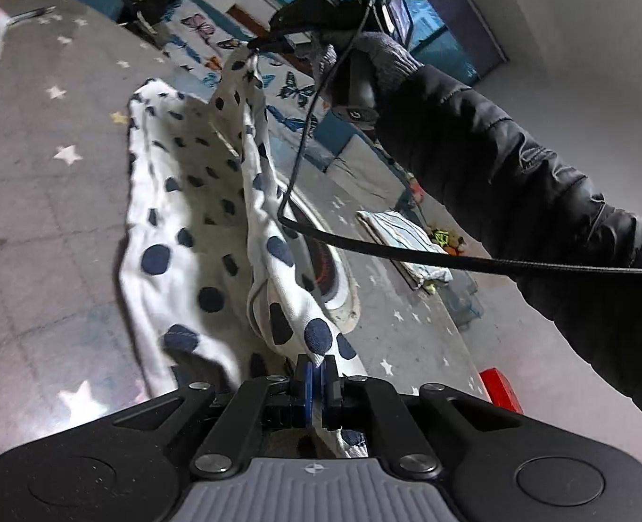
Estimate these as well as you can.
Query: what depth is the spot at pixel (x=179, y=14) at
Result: Roughly 1403mm.
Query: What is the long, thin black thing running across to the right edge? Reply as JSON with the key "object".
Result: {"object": "cable"}
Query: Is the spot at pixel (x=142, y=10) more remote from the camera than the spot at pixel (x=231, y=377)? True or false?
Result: True
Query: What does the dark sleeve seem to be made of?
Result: Shiny, leather-like material
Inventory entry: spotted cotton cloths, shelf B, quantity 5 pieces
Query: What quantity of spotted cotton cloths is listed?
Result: The entry lists 5 pieces.
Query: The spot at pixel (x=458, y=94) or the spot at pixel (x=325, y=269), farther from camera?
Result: Farther: the spot at pixel (x=325, y=269)
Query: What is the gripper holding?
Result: A white cloth with dark spots
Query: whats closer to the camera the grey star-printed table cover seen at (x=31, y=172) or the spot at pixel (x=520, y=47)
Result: The grey star-printed table cover seen at (x=31, y=172), by the look of it.
